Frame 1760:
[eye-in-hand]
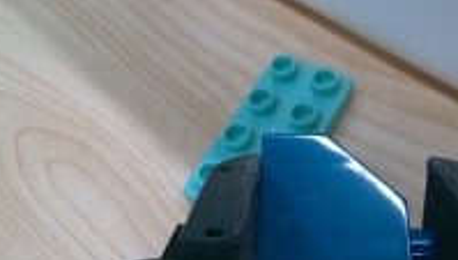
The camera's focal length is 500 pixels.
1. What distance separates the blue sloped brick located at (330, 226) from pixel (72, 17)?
It comes to 18.3 cm.
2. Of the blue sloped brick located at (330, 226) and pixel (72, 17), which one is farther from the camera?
pixel (72, 17)
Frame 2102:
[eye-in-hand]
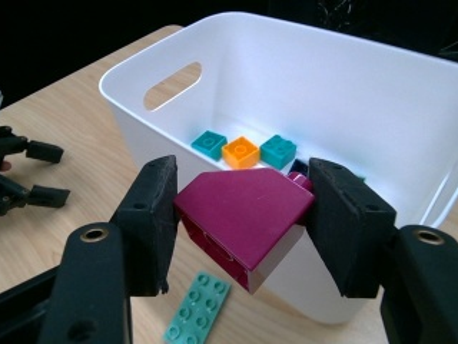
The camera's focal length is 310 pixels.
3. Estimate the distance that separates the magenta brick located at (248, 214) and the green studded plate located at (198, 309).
19.7 cm or so.
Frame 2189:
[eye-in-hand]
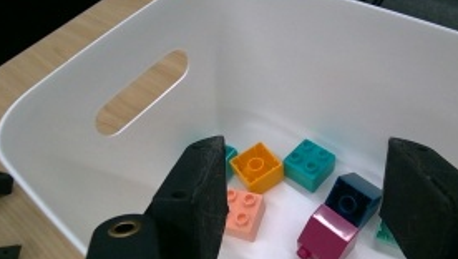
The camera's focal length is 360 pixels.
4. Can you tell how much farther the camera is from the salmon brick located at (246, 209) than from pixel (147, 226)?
19.7 cm, approximately.
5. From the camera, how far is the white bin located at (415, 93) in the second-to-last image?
Around 25.8 cm.
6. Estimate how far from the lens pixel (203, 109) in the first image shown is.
19.2 cm, roughly.
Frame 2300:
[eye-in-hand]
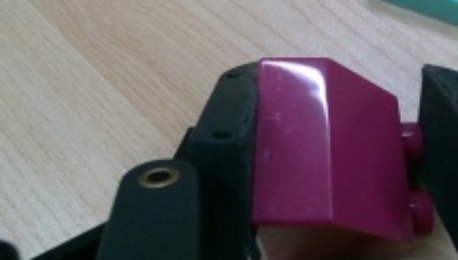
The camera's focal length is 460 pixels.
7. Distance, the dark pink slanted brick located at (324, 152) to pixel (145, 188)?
Roughly 2.7 cm in a straight line.
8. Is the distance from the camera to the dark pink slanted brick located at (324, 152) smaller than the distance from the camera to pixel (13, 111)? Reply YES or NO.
YES
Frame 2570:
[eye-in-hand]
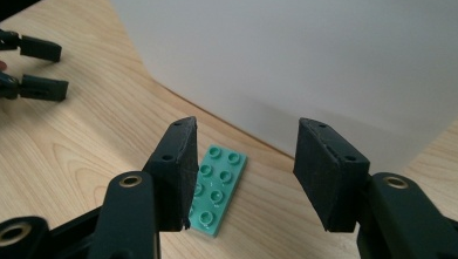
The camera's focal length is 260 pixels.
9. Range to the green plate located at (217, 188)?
It's 18.3 cm away.
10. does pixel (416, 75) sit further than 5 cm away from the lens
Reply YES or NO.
YES
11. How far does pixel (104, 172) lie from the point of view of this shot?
Roughly 21.6 cm.
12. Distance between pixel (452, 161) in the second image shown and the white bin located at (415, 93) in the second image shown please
About 6.1 cm apart.
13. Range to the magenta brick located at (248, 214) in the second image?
It's 9.3 cm away.
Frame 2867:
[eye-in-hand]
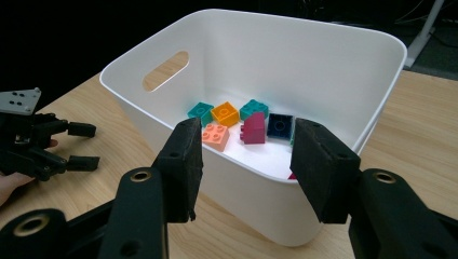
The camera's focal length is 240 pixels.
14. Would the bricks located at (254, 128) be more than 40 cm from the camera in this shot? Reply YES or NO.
NO
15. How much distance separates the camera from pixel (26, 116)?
Its depth is about 29.8 cm.
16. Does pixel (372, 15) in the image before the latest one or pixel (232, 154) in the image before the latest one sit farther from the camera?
Pixel (232, 154) in the image before the latest one is further away.
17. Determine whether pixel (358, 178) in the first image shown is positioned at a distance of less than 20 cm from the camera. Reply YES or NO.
YES
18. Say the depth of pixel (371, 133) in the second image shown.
Roughly 30.8 cm.
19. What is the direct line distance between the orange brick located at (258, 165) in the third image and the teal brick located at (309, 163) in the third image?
I'd say 4.2 cm.
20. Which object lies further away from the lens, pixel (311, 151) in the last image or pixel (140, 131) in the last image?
Pixel (140, 131) in the last image.
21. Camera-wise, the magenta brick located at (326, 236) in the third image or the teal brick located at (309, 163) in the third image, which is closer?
Pretty sure it's the magenta brick.
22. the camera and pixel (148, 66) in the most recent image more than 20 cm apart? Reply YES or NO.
YES
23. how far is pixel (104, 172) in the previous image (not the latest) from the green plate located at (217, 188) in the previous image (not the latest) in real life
roughly 10.3 cm
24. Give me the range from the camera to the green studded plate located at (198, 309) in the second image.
Maybe 25.9 cm.
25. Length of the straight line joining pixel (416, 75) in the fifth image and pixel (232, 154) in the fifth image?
About 12.7 cm.
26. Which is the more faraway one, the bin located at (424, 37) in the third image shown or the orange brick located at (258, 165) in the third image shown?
The orange brick is more distant.
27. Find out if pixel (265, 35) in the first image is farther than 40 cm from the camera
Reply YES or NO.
NO
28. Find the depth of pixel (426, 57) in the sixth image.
Estimated at 137.2 cm.
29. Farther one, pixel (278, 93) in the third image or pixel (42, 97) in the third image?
I think pixel (278, 93) in the third image.
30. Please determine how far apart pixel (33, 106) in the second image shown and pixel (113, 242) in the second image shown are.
Somewhere around 54.1 cm.
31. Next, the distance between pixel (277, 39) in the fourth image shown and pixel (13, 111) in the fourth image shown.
Roughly 7.5 cm.
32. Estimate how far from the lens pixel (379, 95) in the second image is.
Its depth is about 28.0 cm.
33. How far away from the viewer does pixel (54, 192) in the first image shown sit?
18.4 cm or so.
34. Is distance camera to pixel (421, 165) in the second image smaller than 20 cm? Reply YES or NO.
NO
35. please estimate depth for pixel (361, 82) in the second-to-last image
It's about 11.0 cm away.
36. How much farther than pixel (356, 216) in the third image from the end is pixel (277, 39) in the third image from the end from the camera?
5.8 cm more distance.
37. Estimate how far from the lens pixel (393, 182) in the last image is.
6.6 cm.
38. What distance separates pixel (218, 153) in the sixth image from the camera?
Pixel (218, 153) in the sixth image sits about 14.9 cm away.
